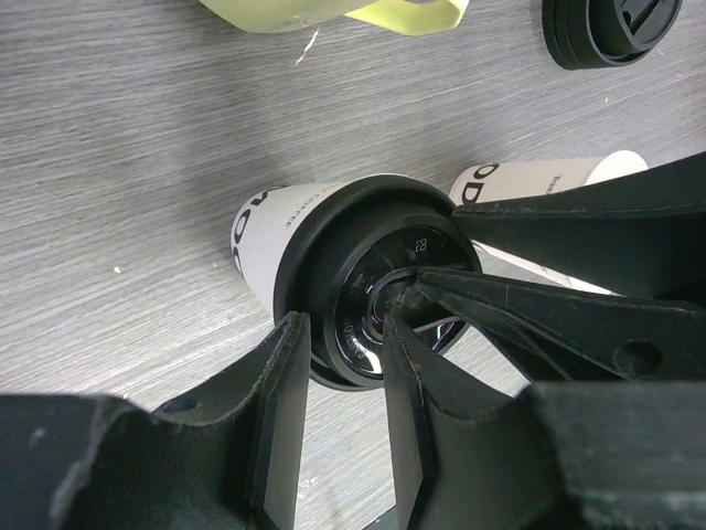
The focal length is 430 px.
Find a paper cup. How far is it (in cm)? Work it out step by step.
Pixel: (334, 253)
Edge pixels: (273, 316), (448, 217)
Size in pixels = √((448 - 273)² + (316 - 217)²) = 201 px
Real size ≈ 7.2 cm
Distance from the camera = focal length · real size / size in pixels = 430 · 7.2 / 201 = 15.4 cm
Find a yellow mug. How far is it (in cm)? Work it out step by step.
Pixel: (417, 17)
Edge pixels: (223, 17), (460, 17)
Size in pixels = 460 - 223 = 237 px
Real size ≈ 10.3 cm
Distance from the camera = focal length · real size / size in pixels = 430 · 10.3 / 237 = 18.7 cm
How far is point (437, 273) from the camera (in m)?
0.15
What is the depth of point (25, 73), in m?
0.18
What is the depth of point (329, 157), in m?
0.27
